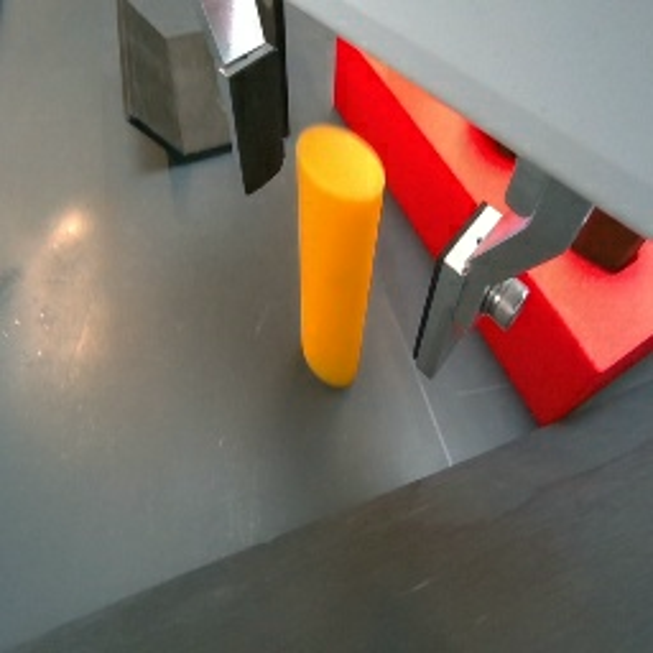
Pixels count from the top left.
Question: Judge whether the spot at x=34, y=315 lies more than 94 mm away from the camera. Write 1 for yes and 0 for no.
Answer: 1

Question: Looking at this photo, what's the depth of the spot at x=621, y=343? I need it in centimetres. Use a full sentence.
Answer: Looking through the camera, the spot at x=621, y=343 is about 16.5 cm away.

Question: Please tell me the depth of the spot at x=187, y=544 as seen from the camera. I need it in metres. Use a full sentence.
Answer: From where the picture was taken, the spot at x=187, y=544 is about 0.178 m away.

